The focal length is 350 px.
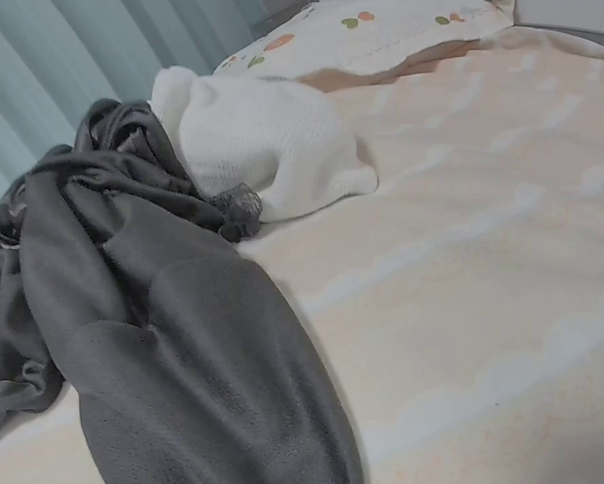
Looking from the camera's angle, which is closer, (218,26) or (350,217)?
(350,217)

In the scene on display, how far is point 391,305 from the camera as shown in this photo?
0.513ft

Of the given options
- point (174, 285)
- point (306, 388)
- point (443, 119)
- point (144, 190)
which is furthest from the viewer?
point (443, 119)

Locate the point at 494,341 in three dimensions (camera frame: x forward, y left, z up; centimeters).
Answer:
(12.6, -7.2, -3.1)

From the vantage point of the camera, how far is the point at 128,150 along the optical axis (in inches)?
8.97

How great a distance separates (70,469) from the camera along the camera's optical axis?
116mm

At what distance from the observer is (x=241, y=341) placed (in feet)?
0.411

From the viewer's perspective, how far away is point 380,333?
0.474 ft

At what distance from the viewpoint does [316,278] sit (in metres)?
0.189

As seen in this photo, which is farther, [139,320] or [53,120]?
[53,120]

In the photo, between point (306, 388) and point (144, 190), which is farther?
point (144, 190)

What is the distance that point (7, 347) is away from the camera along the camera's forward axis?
16.9cm

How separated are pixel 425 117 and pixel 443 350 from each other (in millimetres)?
260

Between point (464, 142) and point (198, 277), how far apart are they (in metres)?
0.226

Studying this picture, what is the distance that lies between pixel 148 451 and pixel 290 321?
74 mm

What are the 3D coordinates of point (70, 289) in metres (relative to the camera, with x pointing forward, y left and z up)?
(0.146, 0.111, -0.018)

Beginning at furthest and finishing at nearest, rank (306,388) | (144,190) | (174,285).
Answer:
(144,190) > (174,285) > (306,388)

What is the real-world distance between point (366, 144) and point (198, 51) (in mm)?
1257

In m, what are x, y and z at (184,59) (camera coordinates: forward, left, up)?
(1.286, 0.393, 0.716)

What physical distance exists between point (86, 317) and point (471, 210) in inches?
7.99

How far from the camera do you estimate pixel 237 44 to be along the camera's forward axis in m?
1.368

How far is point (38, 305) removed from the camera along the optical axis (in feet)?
0.469

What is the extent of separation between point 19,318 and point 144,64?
1.316 m
